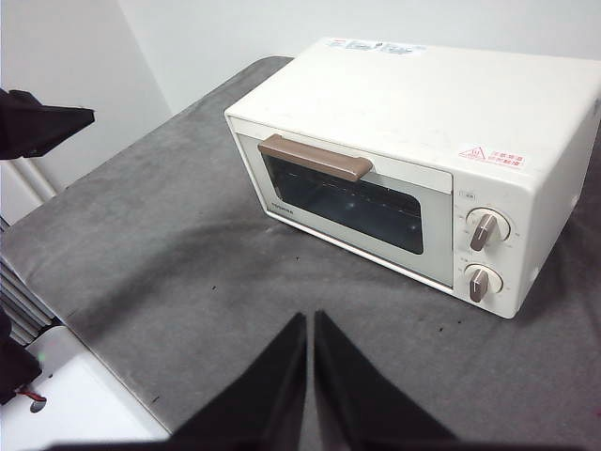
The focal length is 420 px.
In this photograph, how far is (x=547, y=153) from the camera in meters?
0.340

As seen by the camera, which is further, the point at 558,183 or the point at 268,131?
the point at 268,131

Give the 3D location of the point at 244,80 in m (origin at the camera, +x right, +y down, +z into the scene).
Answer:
(-0.158, -0.358, 1.057)

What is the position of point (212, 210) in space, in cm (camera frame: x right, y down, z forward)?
(-16.1, -2.2, 71.3)

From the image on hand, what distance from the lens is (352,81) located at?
1.629 ft

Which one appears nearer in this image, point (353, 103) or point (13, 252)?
point (353, 103)

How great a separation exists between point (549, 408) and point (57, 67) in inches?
60.85

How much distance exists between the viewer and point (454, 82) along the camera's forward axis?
44.4 cm

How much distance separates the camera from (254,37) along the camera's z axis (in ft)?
3.647

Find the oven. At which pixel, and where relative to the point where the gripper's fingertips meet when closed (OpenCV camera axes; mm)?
(423,104), offset (115, -150, 305)

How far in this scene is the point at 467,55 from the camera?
473 millimetres

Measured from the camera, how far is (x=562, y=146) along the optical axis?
0.345 metres

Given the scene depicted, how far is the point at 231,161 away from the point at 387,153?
1.549 ft

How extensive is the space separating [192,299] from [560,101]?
484mm

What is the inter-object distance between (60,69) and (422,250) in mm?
1379

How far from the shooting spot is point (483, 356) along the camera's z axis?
441mm

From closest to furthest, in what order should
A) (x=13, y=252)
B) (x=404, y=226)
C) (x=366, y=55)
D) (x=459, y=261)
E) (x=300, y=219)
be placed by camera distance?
(x=459, y=261), (x=404, y=226), (x=366, y=55), (x=300, y=219), (x=13, y=252)

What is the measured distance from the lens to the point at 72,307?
24.40 inches
